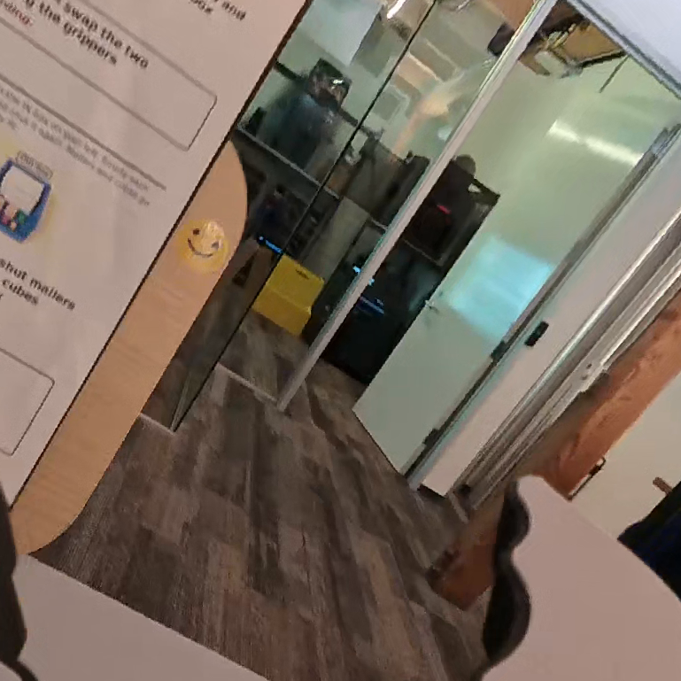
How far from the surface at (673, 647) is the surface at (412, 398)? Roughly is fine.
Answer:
15ft.
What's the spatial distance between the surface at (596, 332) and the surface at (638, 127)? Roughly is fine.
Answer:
4ft.
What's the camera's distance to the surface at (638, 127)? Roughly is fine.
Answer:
15ft.
